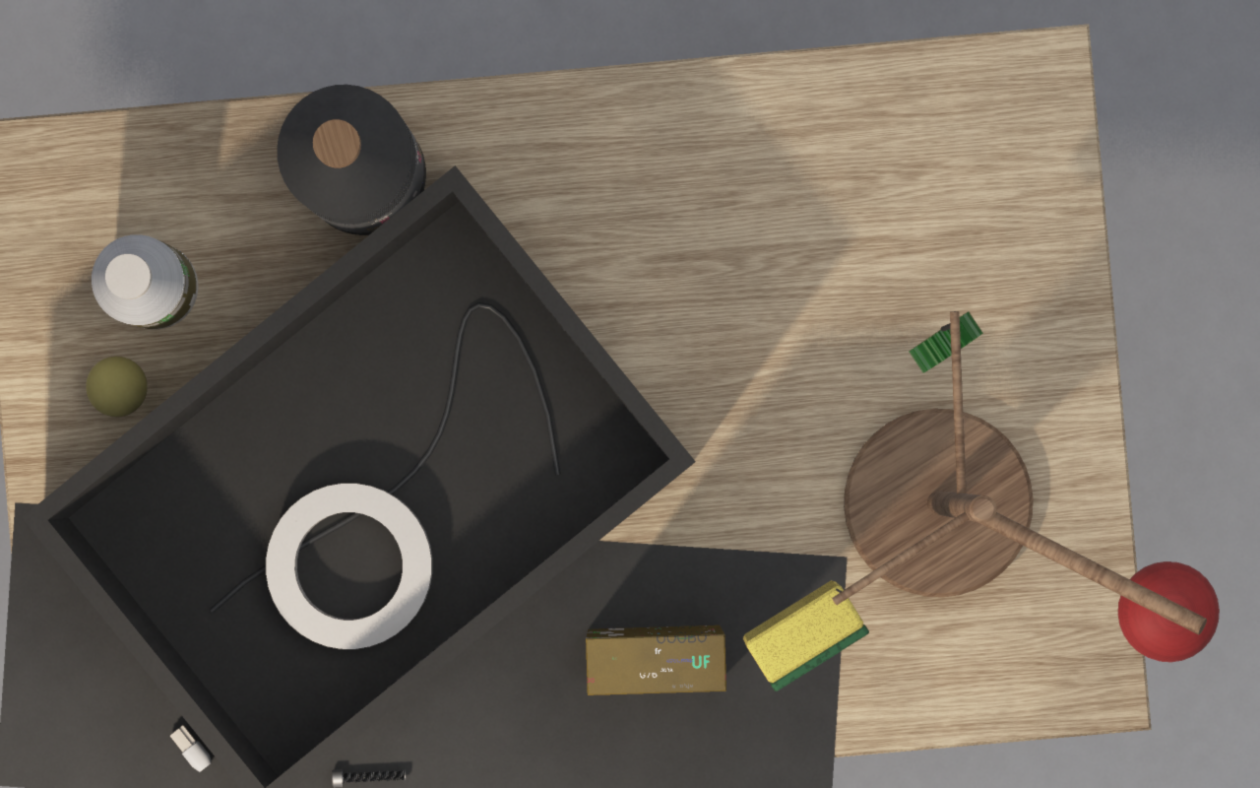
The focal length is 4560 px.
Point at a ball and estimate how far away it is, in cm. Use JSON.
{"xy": [116, 386], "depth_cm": 318.1}
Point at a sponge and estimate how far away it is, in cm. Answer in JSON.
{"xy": [804, 635], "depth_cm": 295.0}
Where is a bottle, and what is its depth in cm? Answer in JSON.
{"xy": [349, 158], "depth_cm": 291.5}
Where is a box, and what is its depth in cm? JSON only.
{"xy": [656, 660], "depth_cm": 304.9}
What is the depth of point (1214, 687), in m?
4.04
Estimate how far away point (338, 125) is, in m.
2.92
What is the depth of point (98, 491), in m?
3.20
